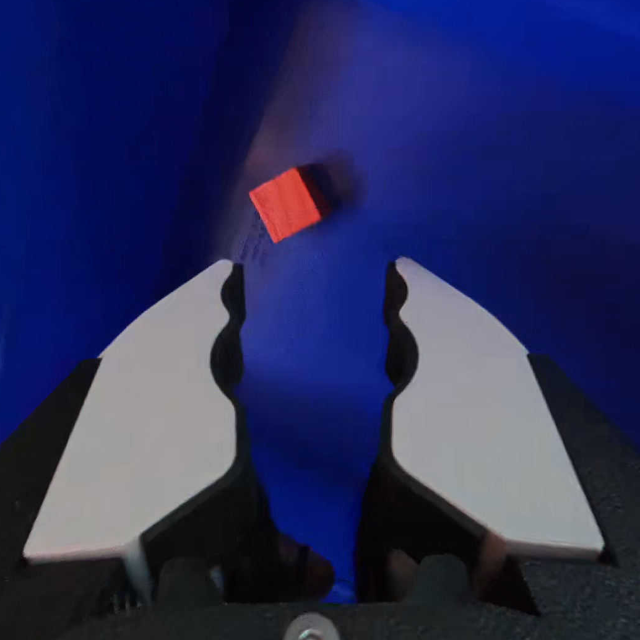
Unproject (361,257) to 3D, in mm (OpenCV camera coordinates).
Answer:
(16, -25, 196)

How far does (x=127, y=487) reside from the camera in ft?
0.232

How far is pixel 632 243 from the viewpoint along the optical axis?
0.572 feet

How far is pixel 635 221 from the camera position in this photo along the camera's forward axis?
17.2 cm

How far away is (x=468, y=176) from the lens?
178mm

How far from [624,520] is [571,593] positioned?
14mm

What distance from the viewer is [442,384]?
0.087 m

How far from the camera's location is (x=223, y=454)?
7.5cm

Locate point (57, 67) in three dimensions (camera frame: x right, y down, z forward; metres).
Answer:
(-0.066, -0.063, 0.122)

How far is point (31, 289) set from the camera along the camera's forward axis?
15.0cm

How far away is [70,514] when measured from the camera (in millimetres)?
67

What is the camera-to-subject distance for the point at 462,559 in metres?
0.067

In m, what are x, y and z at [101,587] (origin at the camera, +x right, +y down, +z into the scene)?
(-0.026, 0.031, 0.060)
